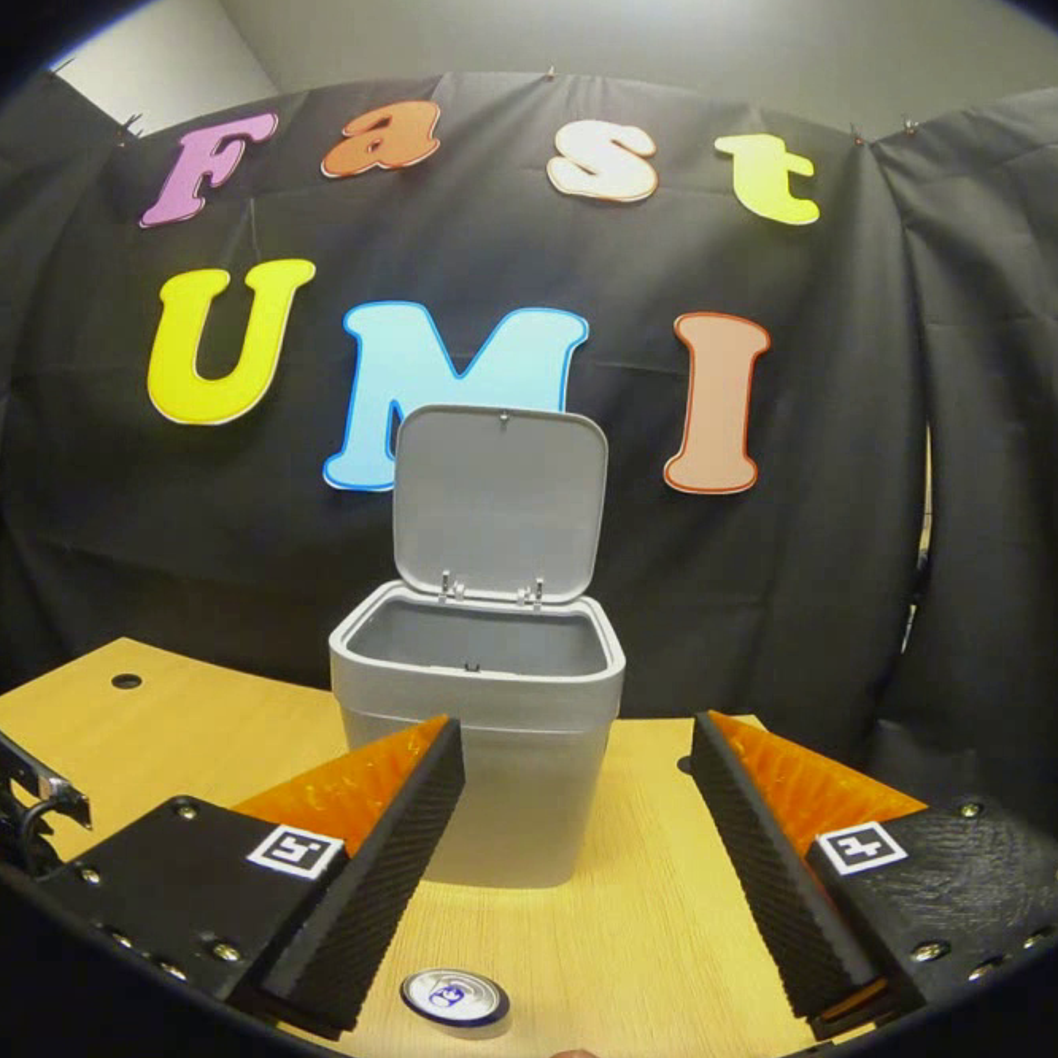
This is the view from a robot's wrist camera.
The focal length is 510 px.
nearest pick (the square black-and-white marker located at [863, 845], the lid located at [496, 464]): square black-and-white marker
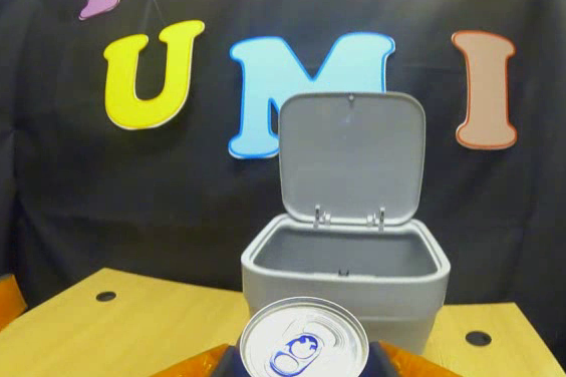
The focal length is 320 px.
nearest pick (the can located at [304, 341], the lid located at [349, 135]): can
